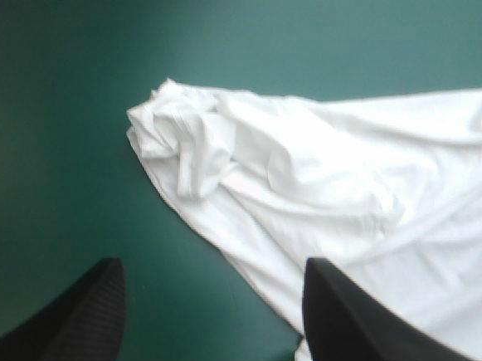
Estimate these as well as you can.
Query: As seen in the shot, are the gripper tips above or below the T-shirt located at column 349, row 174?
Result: below
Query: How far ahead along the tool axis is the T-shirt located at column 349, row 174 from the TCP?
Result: 259 mm
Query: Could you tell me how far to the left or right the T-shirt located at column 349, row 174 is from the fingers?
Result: 128 mm to the right
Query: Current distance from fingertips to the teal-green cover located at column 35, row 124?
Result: 329 mm
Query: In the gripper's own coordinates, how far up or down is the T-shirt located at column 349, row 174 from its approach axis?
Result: 61 mm down
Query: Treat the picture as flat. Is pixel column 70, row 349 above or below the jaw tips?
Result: below
